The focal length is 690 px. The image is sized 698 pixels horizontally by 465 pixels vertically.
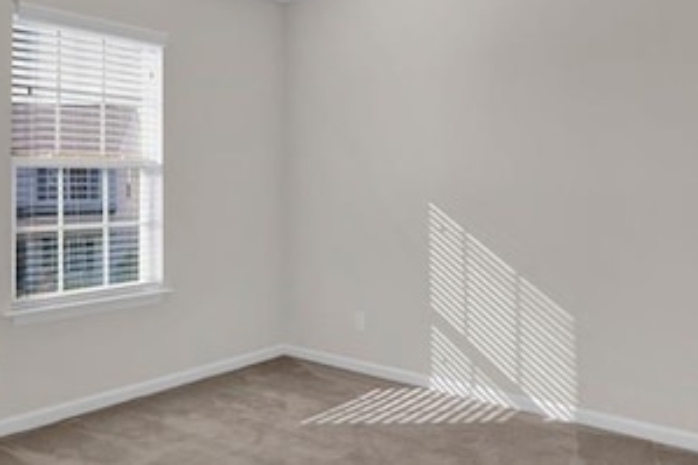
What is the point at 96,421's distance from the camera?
3732 millimetres

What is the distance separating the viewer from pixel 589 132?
375cm

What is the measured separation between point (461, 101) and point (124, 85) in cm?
205

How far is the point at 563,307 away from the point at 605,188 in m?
0.69

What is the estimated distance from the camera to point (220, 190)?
464 centimetres

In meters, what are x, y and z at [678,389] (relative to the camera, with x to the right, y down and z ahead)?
(1.61, 0.76, 3.55)

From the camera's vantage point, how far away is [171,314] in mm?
4359

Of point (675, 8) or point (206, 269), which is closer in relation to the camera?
point (675, 8)

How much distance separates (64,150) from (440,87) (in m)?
2.28

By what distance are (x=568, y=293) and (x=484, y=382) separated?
0.76 metres

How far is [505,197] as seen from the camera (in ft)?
13.4

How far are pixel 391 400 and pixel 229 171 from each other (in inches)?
72.7

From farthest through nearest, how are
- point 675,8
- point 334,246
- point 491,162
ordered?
point 334,246
point 491,162
point 675,8

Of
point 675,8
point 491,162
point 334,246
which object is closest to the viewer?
point 675,8

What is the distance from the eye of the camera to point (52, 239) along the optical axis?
3.72m

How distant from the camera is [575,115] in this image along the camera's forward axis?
3.80 m

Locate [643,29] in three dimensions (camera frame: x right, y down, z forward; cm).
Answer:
(149, -104, 354)

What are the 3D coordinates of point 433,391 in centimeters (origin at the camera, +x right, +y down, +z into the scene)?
(51, 98, 441)

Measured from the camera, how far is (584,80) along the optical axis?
375 centimetres

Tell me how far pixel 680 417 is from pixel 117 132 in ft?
11.1

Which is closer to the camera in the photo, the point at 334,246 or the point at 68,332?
the point at 68,332

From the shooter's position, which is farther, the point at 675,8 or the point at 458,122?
the point at 458,122

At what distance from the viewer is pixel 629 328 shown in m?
3.68
